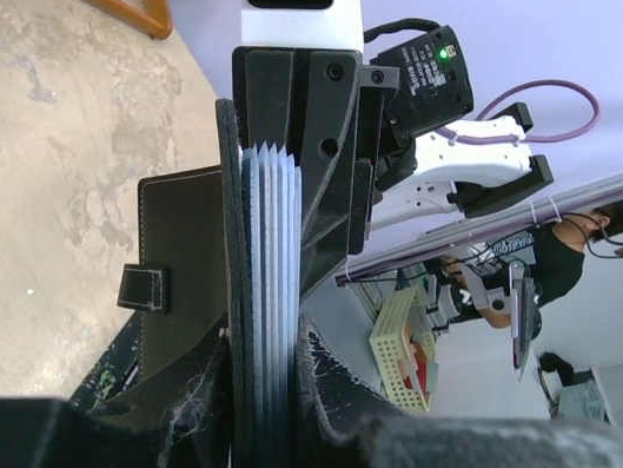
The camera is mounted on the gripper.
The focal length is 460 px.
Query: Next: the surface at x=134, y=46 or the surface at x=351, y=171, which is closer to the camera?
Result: The surface at x=351, y=171.
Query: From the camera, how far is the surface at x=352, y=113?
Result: Approximately 21.3 cm.
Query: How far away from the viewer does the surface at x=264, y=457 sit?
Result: Approximately 10.0 cm.
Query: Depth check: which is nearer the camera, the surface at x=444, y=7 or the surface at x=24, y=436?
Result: The surface at x=24, y=436.
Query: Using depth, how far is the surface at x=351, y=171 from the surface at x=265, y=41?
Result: Approximately 7.2 cm.
